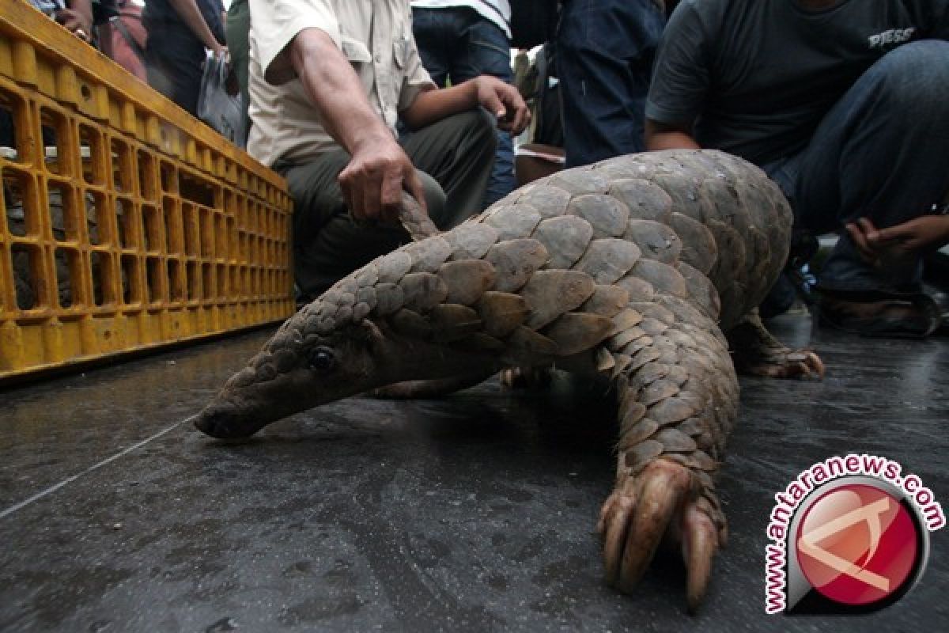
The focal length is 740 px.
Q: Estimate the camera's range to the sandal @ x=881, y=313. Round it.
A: ~1.3 m
